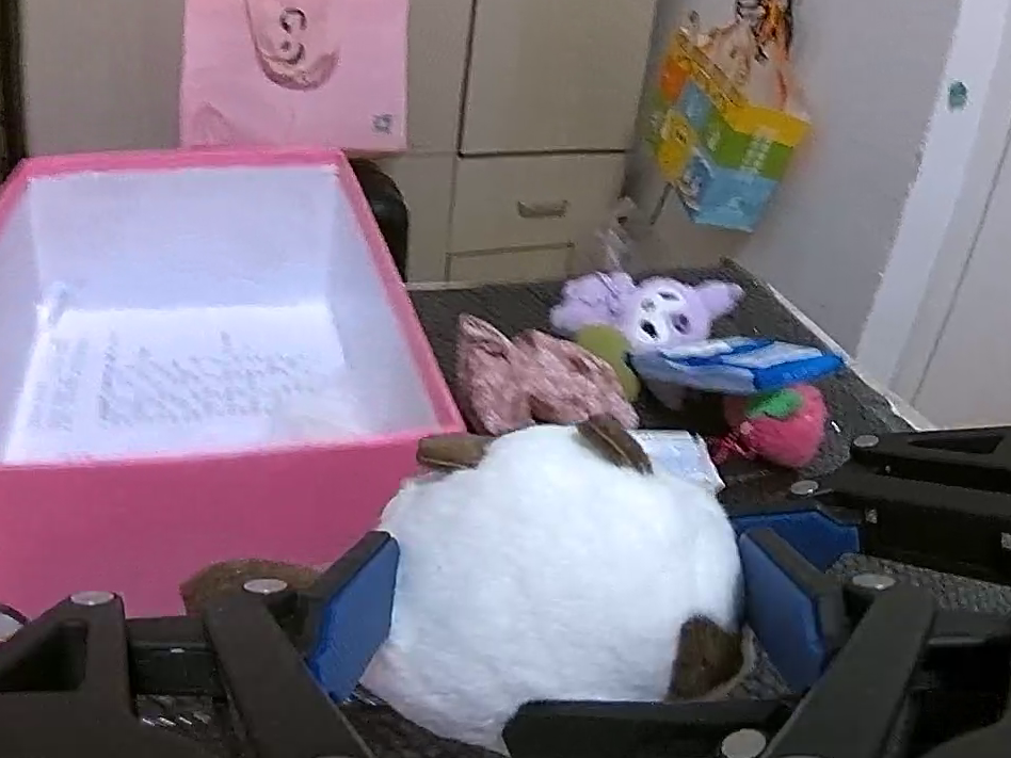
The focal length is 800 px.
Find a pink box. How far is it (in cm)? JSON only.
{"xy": [170, 365], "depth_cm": 42.2}
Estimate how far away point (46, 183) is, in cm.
39.4
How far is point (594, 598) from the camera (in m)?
0.133
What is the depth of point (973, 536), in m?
0.157
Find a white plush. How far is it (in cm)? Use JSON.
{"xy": [555, 571], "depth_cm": 13.5}
